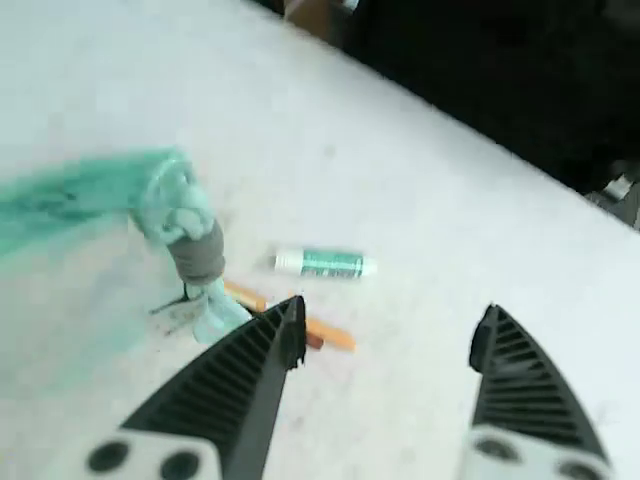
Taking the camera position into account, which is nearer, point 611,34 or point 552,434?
point 552,434

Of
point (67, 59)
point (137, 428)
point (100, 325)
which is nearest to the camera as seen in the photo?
point (137, 428)

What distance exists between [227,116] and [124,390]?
247 millimetres

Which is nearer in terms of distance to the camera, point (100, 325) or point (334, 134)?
point (100, 325)

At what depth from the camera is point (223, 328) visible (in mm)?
316

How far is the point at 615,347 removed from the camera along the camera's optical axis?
39.9cm

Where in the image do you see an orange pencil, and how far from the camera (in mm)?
(330, 335), 338 mm

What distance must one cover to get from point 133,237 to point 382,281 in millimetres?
199

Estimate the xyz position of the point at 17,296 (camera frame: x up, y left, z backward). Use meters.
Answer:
(-0.038, 0.214, -0.309)

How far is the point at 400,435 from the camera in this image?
327 mm

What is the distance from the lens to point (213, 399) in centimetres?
8.8

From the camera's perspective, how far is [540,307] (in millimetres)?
398

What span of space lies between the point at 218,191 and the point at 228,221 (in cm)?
3.0

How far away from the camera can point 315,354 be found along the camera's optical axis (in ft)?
1.106

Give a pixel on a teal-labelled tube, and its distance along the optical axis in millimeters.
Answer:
[325, 263], 354 millimeters

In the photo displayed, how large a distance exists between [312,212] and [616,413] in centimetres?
30.3

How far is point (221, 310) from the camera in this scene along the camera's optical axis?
315 millimetres

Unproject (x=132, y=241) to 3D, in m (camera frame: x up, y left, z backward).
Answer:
(-0.001, 0.151, -0.344)

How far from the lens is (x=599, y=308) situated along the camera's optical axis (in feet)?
1.351
